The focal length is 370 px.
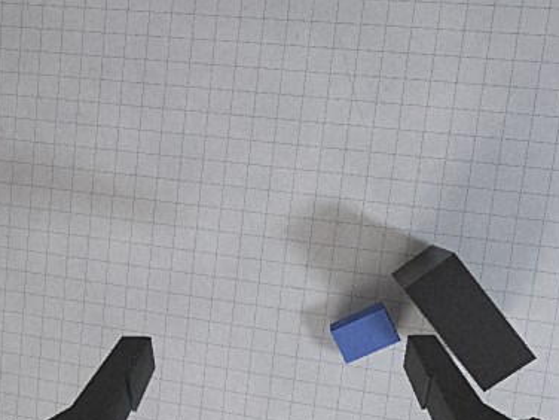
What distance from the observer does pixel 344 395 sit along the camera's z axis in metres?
0.23

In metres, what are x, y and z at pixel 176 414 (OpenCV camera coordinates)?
(-0.069, 0.140, 0.246)

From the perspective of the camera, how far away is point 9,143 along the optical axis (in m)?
0.27

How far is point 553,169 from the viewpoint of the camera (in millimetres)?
212

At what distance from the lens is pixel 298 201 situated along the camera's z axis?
234 mm

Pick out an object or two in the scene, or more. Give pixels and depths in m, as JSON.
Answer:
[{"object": "block", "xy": [364, 332], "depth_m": 0.214}]

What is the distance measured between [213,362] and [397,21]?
0.24 meters

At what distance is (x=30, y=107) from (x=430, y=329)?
30.1 centimetres

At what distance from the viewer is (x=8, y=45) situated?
0.27 metres

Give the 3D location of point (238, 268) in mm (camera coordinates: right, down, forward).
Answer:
(-26, 39, 240)

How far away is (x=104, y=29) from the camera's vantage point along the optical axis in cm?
25.4

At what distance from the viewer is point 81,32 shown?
0.841 feet

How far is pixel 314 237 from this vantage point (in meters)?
0.23
